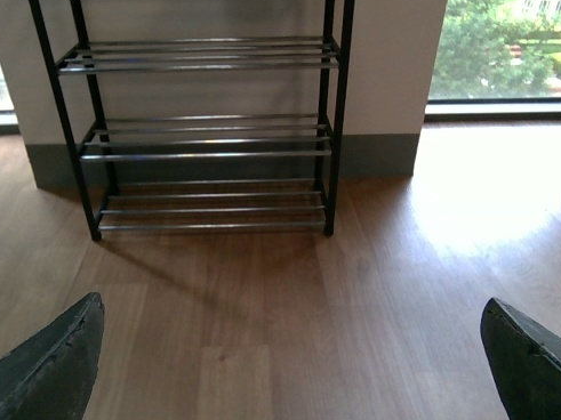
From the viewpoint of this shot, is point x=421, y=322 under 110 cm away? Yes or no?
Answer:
Yes
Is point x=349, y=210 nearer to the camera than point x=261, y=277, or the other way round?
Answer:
Point x=261, y=277
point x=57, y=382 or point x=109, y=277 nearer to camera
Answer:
Point x=57, y=382
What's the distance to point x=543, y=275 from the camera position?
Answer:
87.4 cm
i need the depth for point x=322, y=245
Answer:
94.0 cm
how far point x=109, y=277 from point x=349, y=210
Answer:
53.8 cm
